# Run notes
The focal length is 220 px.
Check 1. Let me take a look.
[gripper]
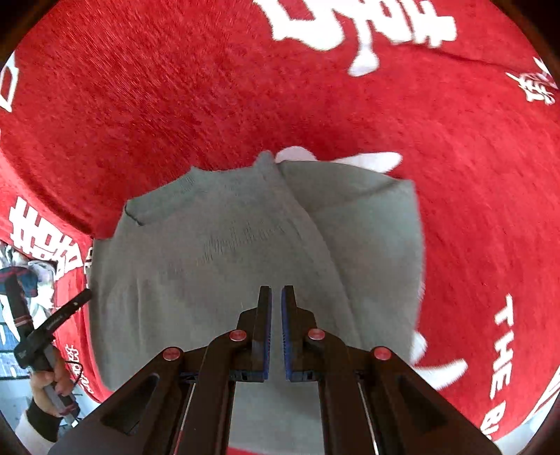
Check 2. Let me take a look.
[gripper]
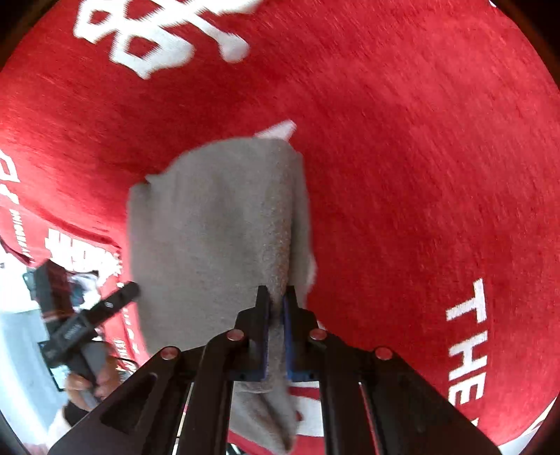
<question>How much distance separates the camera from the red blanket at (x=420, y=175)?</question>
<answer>110 mm, roughly.</answer>
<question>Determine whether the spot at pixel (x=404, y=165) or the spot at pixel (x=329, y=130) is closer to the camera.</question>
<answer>The spot at pixel (x=404, y=165) is nearer the lens.</answer>
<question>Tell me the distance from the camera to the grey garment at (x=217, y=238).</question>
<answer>I'd say 140 mm.</answer>
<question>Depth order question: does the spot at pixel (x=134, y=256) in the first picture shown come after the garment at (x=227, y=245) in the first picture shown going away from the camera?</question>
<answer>Yes.</answer>
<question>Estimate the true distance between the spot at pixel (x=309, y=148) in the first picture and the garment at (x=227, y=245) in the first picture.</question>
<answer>Around 120 mm.</answer>
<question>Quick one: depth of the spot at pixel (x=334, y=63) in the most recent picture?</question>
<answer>Approximately 134 mm.</answer>
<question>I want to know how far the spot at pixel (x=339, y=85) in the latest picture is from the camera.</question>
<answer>About 136 mm.</answer>
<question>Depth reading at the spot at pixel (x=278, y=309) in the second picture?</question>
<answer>I'd say 110 mm.</answer>
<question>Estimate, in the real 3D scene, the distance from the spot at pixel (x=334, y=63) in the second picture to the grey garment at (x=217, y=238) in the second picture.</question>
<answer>It comes to 174 mm.</answer>
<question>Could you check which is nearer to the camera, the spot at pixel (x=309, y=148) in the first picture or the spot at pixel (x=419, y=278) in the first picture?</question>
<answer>Closer: the spot at pixel (x=419, y=278) in the first picture</answer>
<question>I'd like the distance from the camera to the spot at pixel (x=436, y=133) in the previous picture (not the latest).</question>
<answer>Around 159 mm.</answer>
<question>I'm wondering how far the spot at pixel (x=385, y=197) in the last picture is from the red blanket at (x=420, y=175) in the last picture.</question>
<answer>My estimate is 30 mm.</answer>
